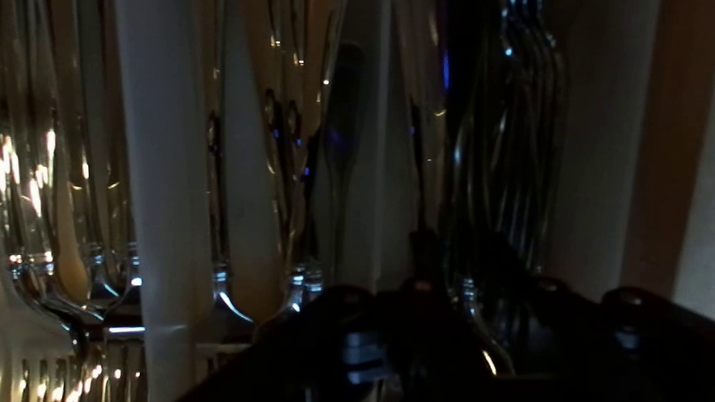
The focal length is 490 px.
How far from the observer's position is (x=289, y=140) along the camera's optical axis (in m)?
0.174

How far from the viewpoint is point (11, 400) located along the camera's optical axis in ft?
0.625

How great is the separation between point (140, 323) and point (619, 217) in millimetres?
169

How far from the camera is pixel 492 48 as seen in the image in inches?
6.38

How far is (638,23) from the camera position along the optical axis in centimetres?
13.9

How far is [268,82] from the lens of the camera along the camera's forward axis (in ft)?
0.561

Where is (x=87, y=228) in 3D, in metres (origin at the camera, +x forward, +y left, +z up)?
(0.179, 0.098, -0.010)

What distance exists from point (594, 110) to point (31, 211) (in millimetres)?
193

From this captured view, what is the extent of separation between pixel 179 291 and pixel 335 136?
0.077 metres

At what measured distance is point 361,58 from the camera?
0.168 meters

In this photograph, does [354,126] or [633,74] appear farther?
[354,126]

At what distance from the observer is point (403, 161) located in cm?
17.4

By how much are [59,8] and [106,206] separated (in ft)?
0.219

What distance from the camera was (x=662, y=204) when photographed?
0.436 feet

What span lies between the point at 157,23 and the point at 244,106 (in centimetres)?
3.7

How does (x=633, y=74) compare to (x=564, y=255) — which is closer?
(x=633, y=74)

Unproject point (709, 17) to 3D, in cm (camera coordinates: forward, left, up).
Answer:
(12.1, -8.6, 4.5)

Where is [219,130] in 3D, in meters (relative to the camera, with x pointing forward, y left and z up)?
(0.173, 0.048, 0.025)

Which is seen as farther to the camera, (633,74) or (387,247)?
(387,247)

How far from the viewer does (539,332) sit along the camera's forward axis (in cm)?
11.0

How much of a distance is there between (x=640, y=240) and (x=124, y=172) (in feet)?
0.553
